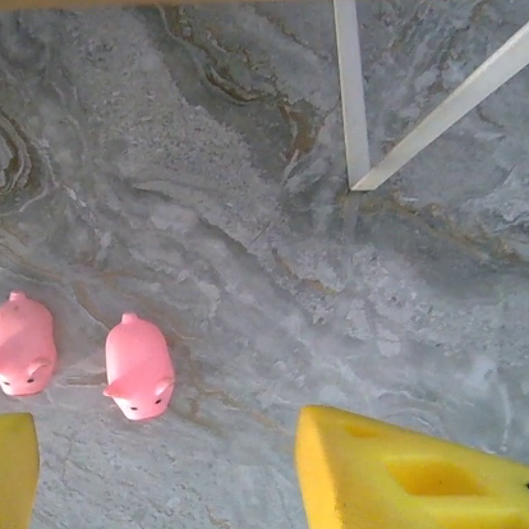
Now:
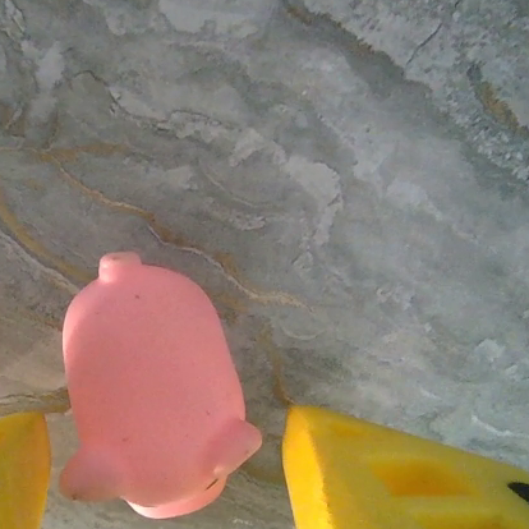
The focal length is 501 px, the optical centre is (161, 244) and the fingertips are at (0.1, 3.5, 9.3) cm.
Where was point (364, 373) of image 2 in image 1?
[228, 373]
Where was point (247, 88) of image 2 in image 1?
[184, 253]
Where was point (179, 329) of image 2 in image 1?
[150, 340]
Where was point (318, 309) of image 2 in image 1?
[209, 344]
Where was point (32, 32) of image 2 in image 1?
[99, 225]
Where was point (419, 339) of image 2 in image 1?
[251, 359]
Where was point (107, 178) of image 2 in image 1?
[125, 285]
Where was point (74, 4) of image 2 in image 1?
[117, 215]
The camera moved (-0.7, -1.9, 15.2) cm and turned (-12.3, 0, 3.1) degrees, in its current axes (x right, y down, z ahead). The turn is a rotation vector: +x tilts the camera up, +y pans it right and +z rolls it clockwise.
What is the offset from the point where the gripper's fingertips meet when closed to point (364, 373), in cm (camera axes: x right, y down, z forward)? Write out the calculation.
Match in image 1: (228, 373)
Lens distortion: small
Without the rotation = (228, 373) rotated by (12.3, 0, -3.1) degrees = (230, 259)
Disparity in x = 230 - 364 = -134 px
Pixels from centre = 230 - 161 = 69 px
Depth = (focal length × move right - pixels from centre × move ahead) / disparity = (501 × (-0.7) - 69 × 15.2) / (-134) = (-350.7 - 1048.8) / (-134) = -1399.5 / (-134) = 10.4 cm
Right of the camera = (x - centre x) × depth / focal length = (364 - 161) × 10.4 / 501 = 4.2 cm
Down from the camera = (y - centre y) × depth / focal length = (373 - 244) × 10.4 / 501 = 2.7 cm
From the fingertips = (right, down, depth) - fingertips = (4.2, 2.7, 10.4) - (0.1, 3.5, 9.3) = (4.1, -0.8, 1.1) cm
Between the fingers? maybe
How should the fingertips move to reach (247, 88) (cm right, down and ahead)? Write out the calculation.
Match in image 1: (184, 253)
Lens distortion: small
Without the rotation = (184, 253) rotated by (12.3, 0, -3.1) degrees = (182, 143)
Disparity in x = 182 - 247 = -65 px
Pixels from centre = 182 - 161 = 21 px
Depth = (focal length × move right - pixels from centre × move ahead) / disparity = (501 × (-0.7) - 21 × 15.2) / (-65) = (-350.7 - 319.2) / (-65) = -669.9 / (-65) = 10.3 cm
Right of the camera = (x - centre x) × depth / focal length = (247 - 161) × 10.3 / 501 = 1.8 cm
Down from the camera = (y - centre y) × depth / focal length = (88 - 244) × 10.3 / 501 = -3.2 cm
From the fingertips = (right, down, depth) - fingertips = (1.8, -3.2, 10.3) - (0.1, 3.5, 9.3) = (1.7, -6.7, 1.0) cm
Between the fingers? no
